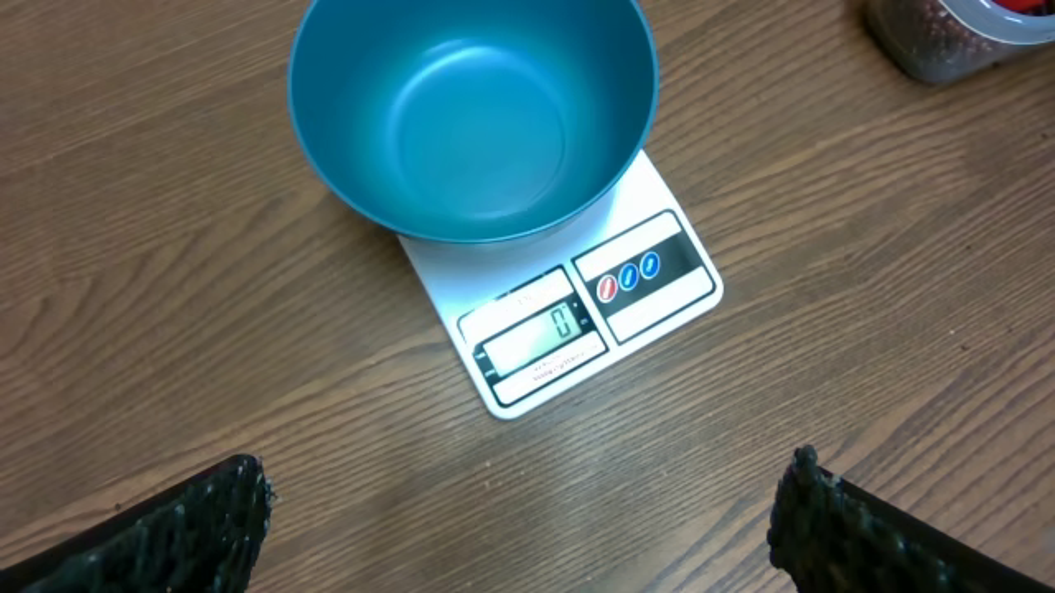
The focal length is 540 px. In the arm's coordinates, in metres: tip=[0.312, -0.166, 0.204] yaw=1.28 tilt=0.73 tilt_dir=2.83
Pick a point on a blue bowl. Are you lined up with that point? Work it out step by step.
Blue bowl: pixel (470, 107)
Spot straight below the gripper: (519, 461)
Error right in the image ≈ -0.031 m
Error up in the image ≈ 0.194 m
Image right, in the arm's axes = (cos(yaw), sin(yaw)) = (cos(1.28), sin(1.28)) = (0.287, 0.958)
Image up, in the arm's axes = (-sin(yaw), cos(yaw)) = (-0.958, 0.287)
Move = error right × image right + error up × image up = -0.031 × (0.287, 0.958) + 0.194 × (-0.958, 0.287) = (-0.195, 0.026) m
New position = tip + move = (0.312, -0.166) + (-0.195, 0.026) = (0.117, -0.140) m
Distance to move = √((-0.195)² + 0.026²) = 0.197 m
Lined up (within 0.02 m)? 0.197 ≥ 0.02, so no
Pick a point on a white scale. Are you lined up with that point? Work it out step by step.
White scale: pixel (660, 270)
Spot straight below the gripper: (519, 461)
Error right in the image ≈ 0.079 m
Error up in the image ≈ 0.106 m
Image right, in the arm's axes = (cos(yaw), sin(yaw)) = (cos(1.28), sin(1.28)) = (0.287, 0.958)
Image up, in the arm's axes = (-sin(yaw), cos(yaw)) = (-0.958, 0.287)
Move = error right × image right + error up × image up = 0.079 × (0.287, 0.958) + 0.106 × (-0.958, 0.287) = (-0.079, 0.106) m
New position = tip + move = (0.312, -0.166) + (-0.079, 0.106) = (0.233, -0.060) m
Distance to move = √((-0.079)² + 0.106²) = 0.132 m
Lined up (within 0.02 m)? 0.132 ≥ 0.02, so no
